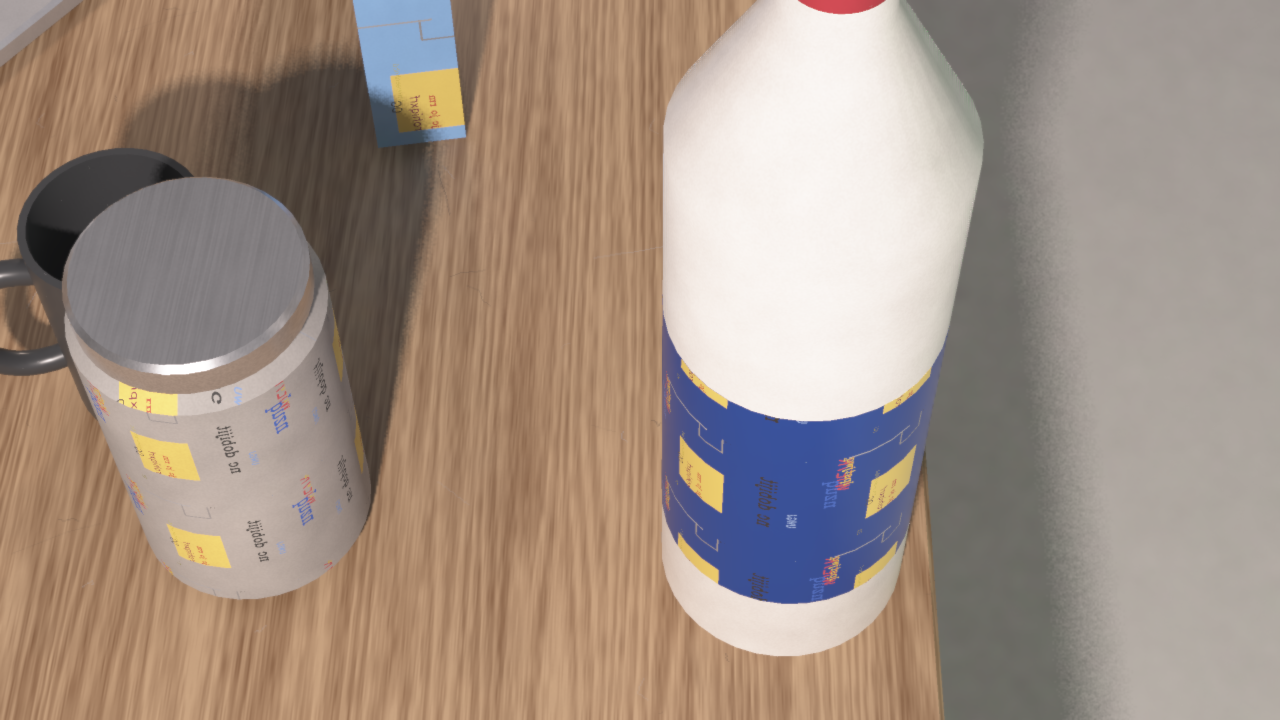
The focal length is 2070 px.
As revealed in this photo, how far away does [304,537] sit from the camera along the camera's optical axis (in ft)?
2.369

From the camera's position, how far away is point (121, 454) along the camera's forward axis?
0.682 metres

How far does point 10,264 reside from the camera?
0.734m

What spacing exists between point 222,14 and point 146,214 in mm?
275

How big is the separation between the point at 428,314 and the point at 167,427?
188 millimetres

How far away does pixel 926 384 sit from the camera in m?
0.624

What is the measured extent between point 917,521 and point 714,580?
9.9 cm

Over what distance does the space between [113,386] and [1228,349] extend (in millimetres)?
1274

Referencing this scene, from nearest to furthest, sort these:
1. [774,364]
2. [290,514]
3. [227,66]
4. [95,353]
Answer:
[774,364]
[95,353]
[290,514]
[227,66]

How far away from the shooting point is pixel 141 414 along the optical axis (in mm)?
646

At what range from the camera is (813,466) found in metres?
0.628

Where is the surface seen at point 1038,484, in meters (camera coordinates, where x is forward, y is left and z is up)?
(1.663, -0.321, -0.100)

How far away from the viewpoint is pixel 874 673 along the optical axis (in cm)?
73.1

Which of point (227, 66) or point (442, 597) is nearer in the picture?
point (442, 597)

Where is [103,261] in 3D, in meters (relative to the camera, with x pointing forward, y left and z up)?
(0.651, 0.169, 0.031)

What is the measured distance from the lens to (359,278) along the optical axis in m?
0.831

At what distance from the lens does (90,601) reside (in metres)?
0.750

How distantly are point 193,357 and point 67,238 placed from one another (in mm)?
161

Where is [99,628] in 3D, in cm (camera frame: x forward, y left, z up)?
(74.3, 19.4, -9.7)

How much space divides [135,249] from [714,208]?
208 mm

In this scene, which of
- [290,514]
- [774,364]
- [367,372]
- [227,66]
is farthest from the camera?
[227,66]

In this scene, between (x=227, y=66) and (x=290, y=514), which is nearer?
(x=290, y=514)

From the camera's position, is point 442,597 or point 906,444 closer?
point 906,444
